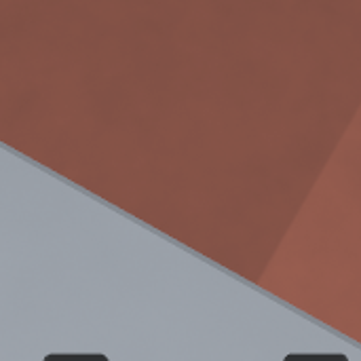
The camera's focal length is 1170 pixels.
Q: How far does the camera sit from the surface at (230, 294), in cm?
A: about 28.1 cm
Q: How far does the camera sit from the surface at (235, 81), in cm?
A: about 132.5 cm
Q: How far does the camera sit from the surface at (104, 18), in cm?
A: about 135.0 cm
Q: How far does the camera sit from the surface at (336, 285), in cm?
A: about 124.4 cm
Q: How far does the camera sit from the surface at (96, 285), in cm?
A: about 28.1 cm
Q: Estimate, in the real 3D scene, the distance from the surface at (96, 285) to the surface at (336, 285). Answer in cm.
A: about 98.5 cm
